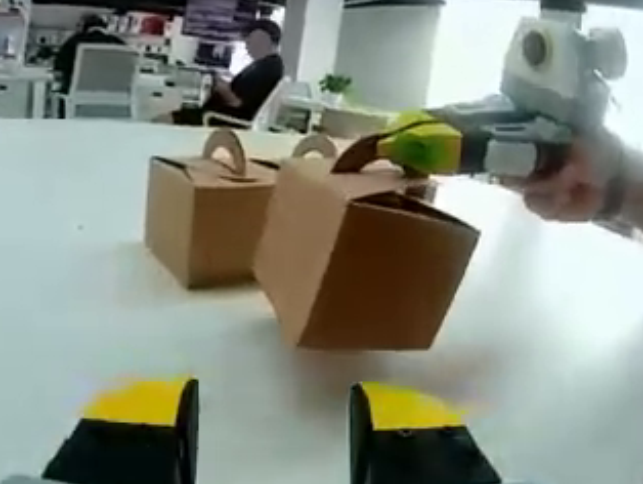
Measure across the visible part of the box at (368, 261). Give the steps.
Real span ≈ 12.1 cm
Endpoints: (263, 233), (457, 286)
Span in the image = √((457 − 263)² + (286 − 233)²) = 201 px
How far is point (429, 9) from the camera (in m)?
4.75
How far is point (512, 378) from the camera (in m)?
0.25
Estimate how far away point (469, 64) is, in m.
4.50
